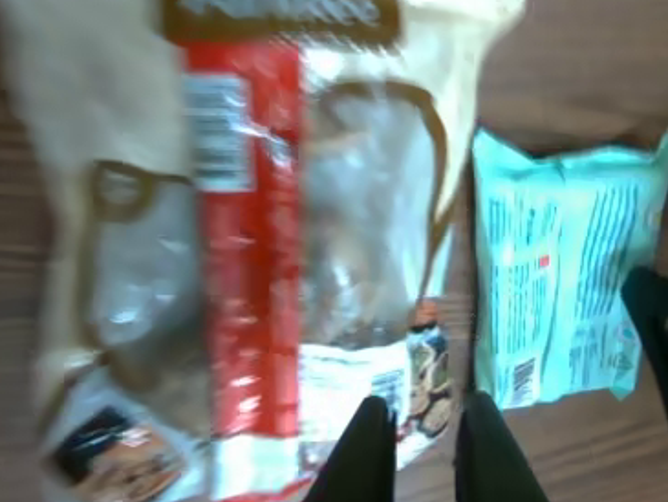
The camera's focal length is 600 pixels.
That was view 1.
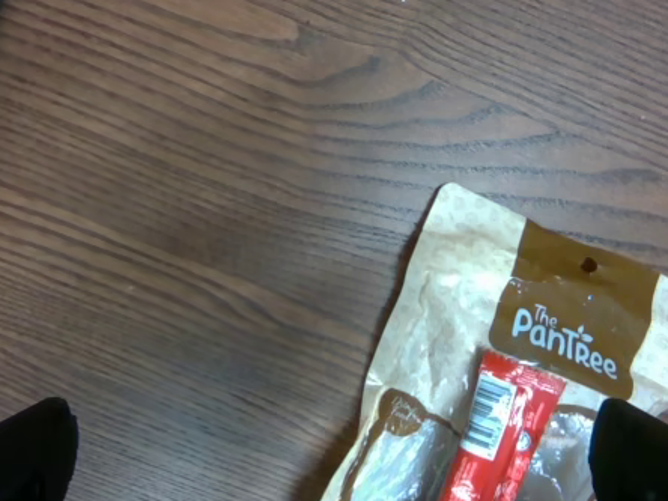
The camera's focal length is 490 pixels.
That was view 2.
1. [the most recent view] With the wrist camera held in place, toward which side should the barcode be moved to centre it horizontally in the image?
Left
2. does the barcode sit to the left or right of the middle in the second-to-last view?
Left
